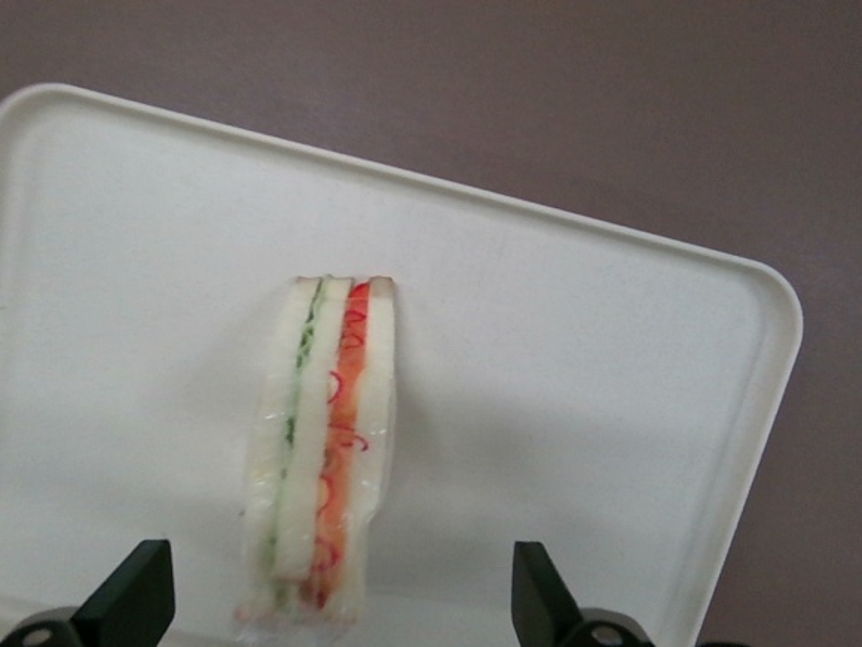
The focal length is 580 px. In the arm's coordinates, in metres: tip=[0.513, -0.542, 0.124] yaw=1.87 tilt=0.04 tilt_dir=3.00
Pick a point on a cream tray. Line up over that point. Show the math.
Cream tray: pixel (119, 269)
Spot straight below the gripper: (352, 507)
Error right in the picture: about -0.110 m
Error up in the picture: about 0.083 m
Picture right, in the arm's axes = (cos(yaw), sin(yaw)) = (cos(1.87), sin(1.87)) = (-0.295, 0.956)
Picture up, in the arm's axes = (-sin(yaw), cos(yaw)) = (-0.956, -0.295)
Move = error right * picture right + error up * picture up = -0.110 * (-0.295, 0.956) + 0.083 * (-0.956, -0.295) = (-0.047, -0.130) m
Goal = tip + move = (0.513, -0.542) + (-0.047, -0.130) = (0.466, -0.672) m
Length of the move = sqrt((-0.047)^2 + (-0.130)^2) = 0.138 m
Lined up to begin with (within 0.02 m)? 0.138 >= 0.02, so no
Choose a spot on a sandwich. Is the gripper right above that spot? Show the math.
Sandwich: pixel (324, 443)
Spot straight below the gripper: (352, 507)
Error right in the picture: about -0.009 m
Error up in the picture: about 0.021 m
Picture right, in the arm's axes = (cos(yaw), sin(yaw)) = (cos(1.87), sin(1.87)) = (-0.295, 0.956)
Picture up, in the arm's axes = (-sin(yaw), cos(yaw)) = (-0.956, -0.295)
Move = error right * picture right + error up * picture up = -0.009 * (-0.295, 0.956) + 0.021 * (-0.956, -0.295) = (-0.017, -0.015) m
Goal = tip + move = (0.513, -0.542) + (-0.017, -0.015) = (0.496, -0.557) m
Length of the move = sqrt((-0.017)^2 + (-0.015)^2) = 0.023 m
Lined up (within 0.02 m)? 0.023 >= 0.02, so no
